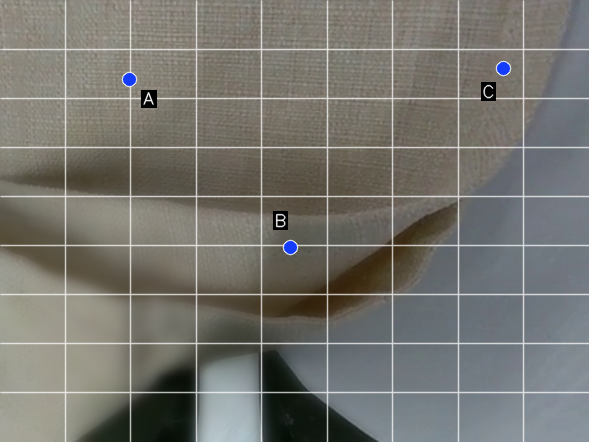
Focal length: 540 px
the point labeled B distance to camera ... 13.1 cm
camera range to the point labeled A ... 13.3 cm
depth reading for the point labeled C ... 12.8 cm
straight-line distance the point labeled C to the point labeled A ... 8.7 cm
